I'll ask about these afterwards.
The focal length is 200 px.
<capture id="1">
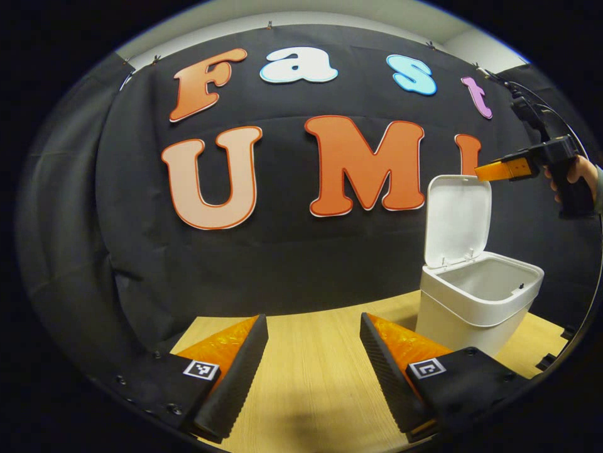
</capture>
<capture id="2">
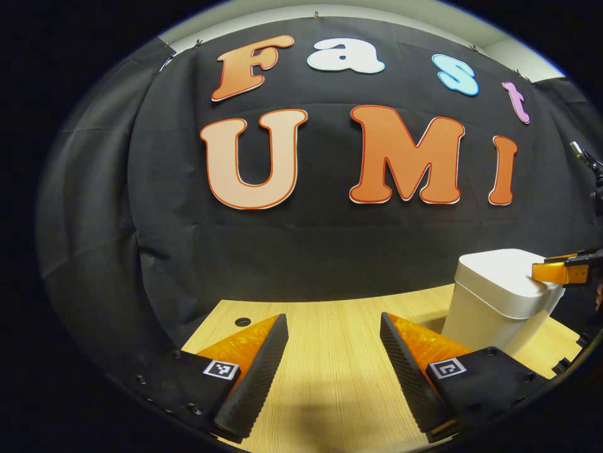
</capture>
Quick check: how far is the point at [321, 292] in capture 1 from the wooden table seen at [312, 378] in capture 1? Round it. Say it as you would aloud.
Twelve inches.
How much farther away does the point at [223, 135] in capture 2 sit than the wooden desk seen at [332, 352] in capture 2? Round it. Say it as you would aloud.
Four inches.
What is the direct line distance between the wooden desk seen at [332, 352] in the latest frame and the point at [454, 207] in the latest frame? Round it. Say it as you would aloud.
Twenty-three inches.
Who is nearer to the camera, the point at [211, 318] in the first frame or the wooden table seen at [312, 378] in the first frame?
The wooden table seen at [312, 378] in the first frame.
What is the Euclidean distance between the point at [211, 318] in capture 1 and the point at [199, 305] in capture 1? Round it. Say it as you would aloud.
Three inches.
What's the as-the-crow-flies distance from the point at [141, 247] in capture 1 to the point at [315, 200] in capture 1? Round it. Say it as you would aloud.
Twenty-one inches.
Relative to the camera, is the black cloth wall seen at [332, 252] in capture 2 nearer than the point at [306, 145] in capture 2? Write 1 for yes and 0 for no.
0
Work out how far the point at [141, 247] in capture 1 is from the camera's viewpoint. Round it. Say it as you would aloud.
Eighteen inches.
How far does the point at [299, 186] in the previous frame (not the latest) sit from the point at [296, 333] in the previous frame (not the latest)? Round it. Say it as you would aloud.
Eighteen inches.
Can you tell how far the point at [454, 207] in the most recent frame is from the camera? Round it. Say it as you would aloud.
Nineteen inches.
